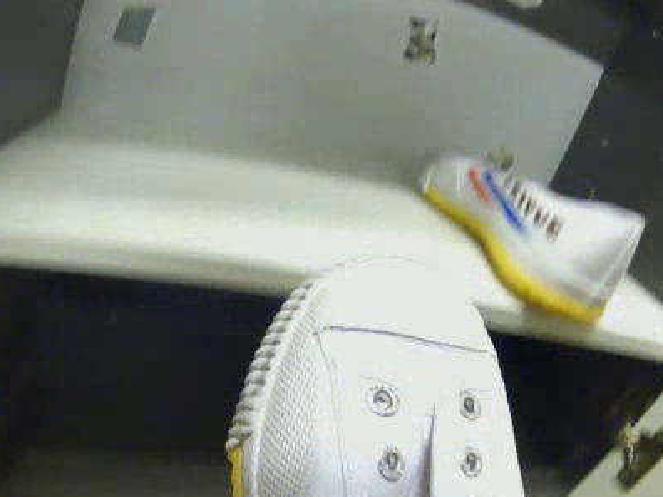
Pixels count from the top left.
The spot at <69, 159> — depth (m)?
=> 0.323 meters.
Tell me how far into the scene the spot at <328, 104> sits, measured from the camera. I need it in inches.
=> 19.4 inches.
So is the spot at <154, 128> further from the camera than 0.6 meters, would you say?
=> No.
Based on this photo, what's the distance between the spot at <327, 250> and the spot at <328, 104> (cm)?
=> 25.5 centimeters.
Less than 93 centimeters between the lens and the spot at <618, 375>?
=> Yes.
